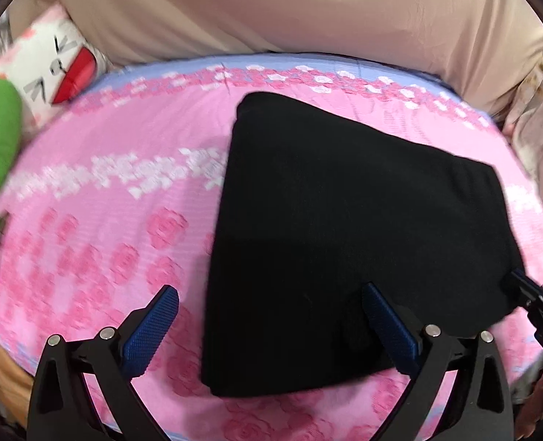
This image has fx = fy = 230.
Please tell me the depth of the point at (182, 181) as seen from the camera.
7.6 in
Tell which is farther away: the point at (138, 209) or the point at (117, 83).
The point at (117, 83)
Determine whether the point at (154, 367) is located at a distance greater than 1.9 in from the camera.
Yep
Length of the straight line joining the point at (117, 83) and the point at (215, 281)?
22.5 in
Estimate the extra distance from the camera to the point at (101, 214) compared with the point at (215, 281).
1.8 in
